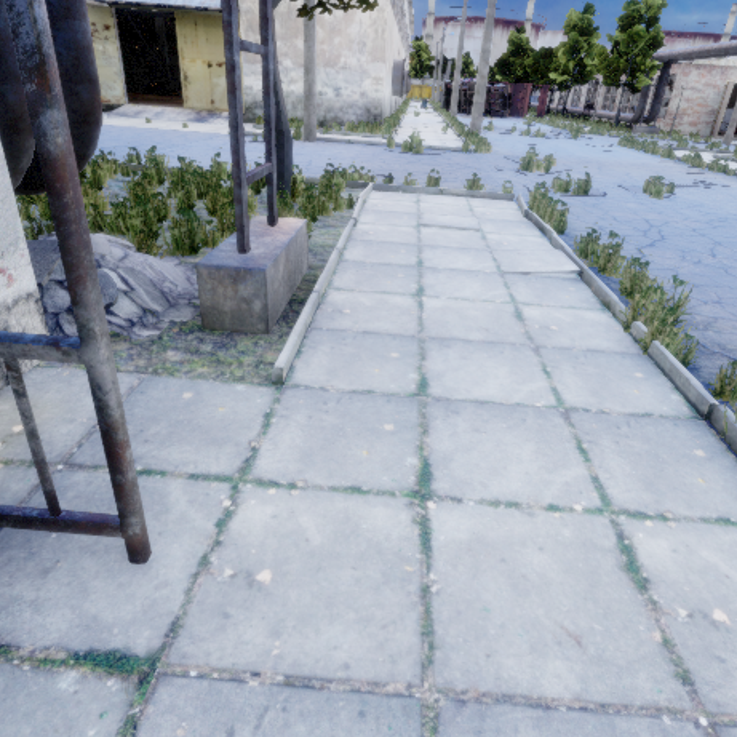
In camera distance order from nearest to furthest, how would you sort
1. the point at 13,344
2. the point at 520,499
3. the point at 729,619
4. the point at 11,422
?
1. the point at 13,344
2. the point at 729,619
3. the point at 520,499
4. the point at 11,422

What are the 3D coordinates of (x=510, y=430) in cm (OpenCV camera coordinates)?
(94, 40, 336)

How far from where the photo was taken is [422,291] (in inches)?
217

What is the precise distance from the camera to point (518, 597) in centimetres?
229

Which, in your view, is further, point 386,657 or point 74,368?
point 74,368

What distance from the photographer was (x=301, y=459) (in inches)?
119

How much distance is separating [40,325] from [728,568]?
178 inches

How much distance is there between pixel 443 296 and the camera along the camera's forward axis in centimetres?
541

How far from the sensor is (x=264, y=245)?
4653 millimetres

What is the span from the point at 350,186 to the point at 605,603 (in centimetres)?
978

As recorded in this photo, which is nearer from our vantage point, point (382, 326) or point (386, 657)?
point (386, 657)

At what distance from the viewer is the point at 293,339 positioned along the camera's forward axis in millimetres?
4039

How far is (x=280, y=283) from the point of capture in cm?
463

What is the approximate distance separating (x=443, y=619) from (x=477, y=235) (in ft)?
21.3

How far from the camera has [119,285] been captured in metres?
4.53

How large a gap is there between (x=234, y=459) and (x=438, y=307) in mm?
2835

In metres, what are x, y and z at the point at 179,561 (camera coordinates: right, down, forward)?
(-0.84, 0.86, 2.39)

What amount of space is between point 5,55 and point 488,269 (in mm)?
5017

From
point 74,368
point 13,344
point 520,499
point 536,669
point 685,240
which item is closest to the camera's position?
point 13,344

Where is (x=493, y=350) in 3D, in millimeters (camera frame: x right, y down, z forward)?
(1077, -163, 4357)

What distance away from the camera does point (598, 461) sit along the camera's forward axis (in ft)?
10.3

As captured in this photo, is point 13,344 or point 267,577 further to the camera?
point 267,577

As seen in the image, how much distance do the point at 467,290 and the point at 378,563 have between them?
12.5 feet
